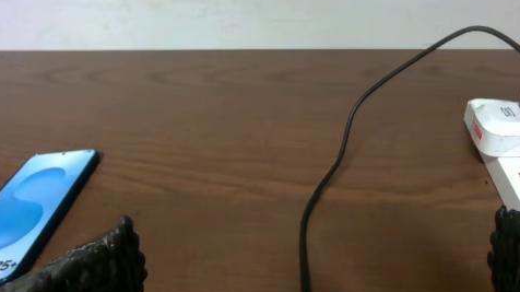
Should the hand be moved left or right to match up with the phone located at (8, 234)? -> Left
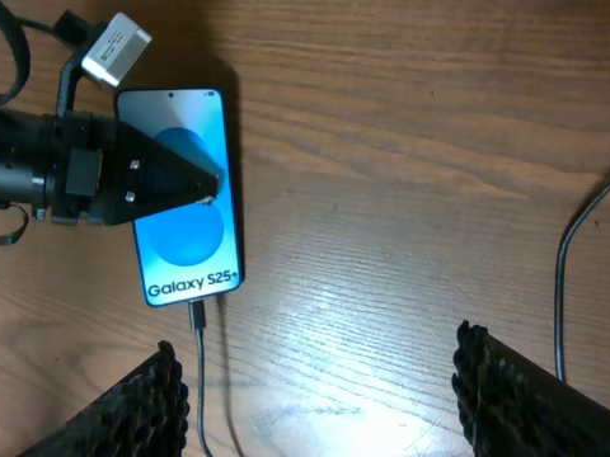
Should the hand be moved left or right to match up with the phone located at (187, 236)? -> Left
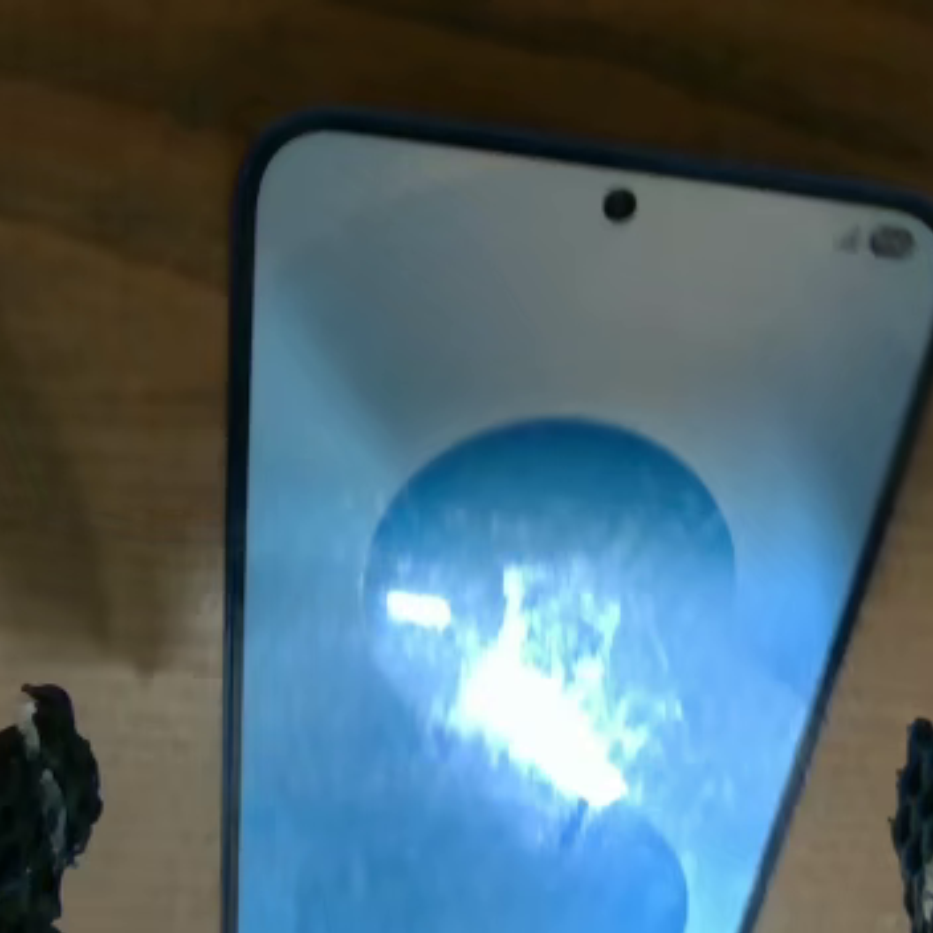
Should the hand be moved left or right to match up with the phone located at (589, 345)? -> Right
